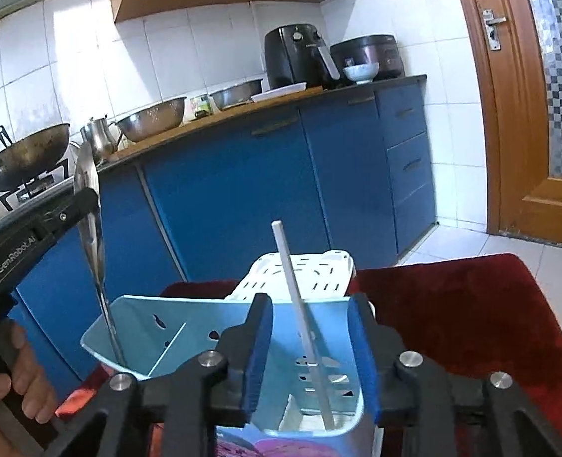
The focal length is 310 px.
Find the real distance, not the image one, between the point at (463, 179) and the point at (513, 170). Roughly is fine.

Estimated: 28 cm.

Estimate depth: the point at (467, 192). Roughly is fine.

Its depth is about 130 cm.

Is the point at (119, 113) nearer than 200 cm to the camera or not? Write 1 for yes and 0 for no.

1

